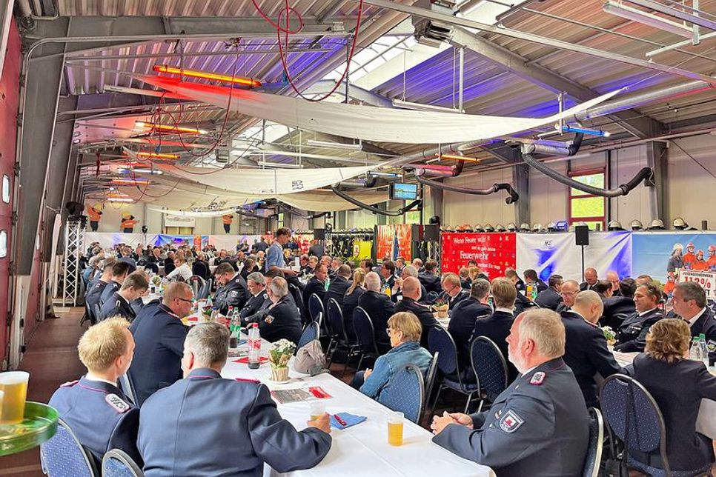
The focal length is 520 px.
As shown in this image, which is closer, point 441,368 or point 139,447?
point 139,447

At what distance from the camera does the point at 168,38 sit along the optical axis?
507 centimetres

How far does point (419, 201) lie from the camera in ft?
59.2

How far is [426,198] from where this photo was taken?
62.2 feet

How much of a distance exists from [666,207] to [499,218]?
530cm

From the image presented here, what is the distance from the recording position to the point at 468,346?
14.9ft

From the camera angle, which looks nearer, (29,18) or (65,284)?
(29,18)

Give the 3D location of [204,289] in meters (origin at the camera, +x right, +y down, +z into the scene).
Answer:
(-2.50, 0.83, 8.53)

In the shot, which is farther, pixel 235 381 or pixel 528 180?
pixel 528 180

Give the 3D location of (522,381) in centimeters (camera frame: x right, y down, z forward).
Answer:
(64, 55, 203)

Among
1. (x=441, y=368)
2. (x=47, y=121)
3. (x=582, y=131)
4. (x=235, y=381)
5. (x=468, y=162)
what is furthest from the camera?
(x=468, y=162)

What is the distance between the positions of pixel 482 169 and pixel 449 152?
4.97 metres

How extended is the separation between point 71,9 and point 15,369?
163 inches

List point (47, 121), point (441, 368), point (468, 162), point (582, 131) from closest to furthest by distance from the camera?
point (441, 368) → point (47, 121) → point (582, 131) → point (468, 162)

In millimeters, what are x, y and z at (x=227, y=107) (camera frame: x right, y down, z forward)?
(-1375, -1375, 5500)

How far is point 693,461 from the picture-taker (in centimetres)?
268

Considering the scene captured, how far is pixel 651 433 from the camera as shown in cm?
270

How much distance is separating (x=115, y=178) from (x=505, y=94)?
40.1 ft

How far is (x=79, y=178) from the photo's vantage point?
15.8 metres

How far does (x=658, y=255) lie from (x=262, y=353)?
820 cm

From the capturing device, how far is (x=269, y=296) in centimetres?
534

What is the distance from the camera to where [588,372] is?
3.53 meters

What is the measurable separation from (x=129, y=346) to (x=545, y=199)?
13.8 meters
